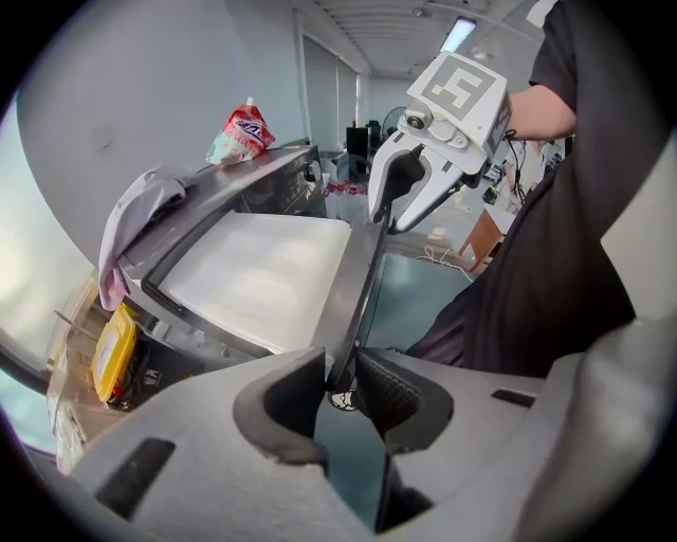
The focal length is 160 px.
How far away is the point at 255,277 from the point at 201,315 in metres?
0.083

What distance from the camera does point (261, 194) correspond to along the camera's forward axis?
274mm

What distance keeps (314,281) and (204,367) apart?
1139mm

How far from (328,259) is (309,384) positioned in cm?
11.4

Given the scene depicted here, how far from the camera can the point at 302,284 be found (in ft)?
0.483

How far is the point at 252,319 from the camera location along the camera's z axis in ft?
0.426

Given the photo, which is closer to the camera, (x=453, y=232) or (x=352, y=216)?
(x=352, y=216)

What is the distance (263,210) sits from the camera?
28.9 cm

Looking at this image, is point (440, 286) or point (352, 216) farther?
point (352, 216)

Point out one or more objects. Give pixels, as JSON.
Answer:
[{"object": "grey cloth", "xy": [139, 212]}]

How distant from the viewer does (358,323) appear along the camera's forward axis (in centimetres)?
11.3

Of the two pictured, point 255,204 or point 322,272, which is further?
point 255,204

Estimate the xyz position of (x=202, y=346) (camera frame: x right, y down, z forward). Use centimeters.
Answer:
(-88.3, 50.3, 79.8)

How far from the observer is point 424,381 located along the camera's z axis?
0.054 metres

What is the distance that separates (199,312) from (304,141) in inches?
87.71

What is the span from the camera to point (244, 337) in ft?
0.408

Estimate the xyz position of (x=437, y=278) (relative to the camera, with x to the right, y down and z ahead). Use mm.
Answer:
(778, 71, 1125)

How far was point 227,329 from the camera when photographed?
5.02 inches
